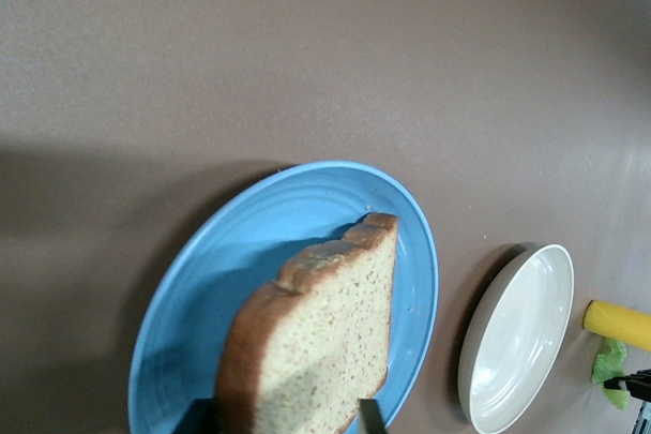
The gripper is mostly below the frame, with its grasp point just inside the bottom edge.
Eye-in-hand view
**Question:** How far does the hand need to go straight ahead to be even with the slice near (319, 342)? Roughly is fine.
**Answer:** Still 15 mm.

**Question:** Looking down from my wrist, is the slice near (319, 342) off to my left? Return a boolean.
**Answer:** False

**Question:** Please find the distance between the blue plate near (212, 289) and the gripper's fingertips. Roughly is fine.
**Answer:** Approximately 65 mm.

**Question:** The slice near (319, 342): how far above or below the gripper axis, as the wrist camera sees it? Roughly is fine.
**Answer:** Moving 27 mm up aligns it.

